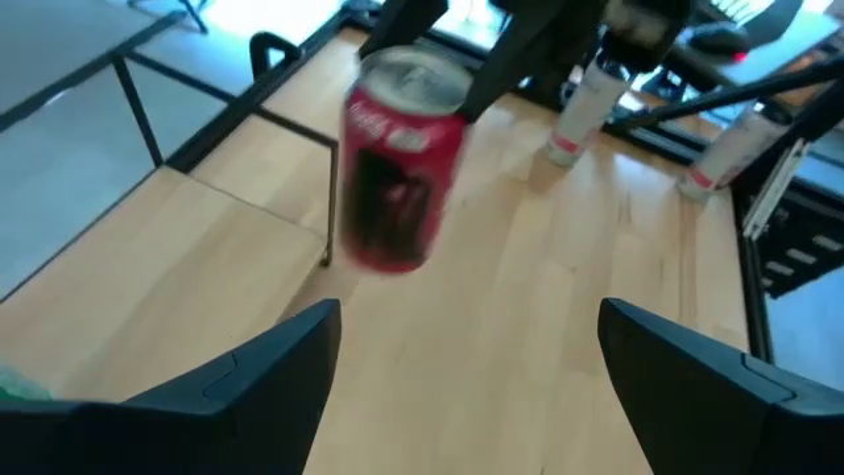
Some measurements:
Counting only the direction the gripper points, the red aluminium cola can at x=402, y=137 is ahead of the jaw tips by 10.3 centimetres.
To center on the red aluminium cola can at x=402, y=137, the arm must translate left.
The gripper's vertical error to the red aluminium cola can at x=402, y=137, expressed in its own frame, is 3.3 centimetres up.
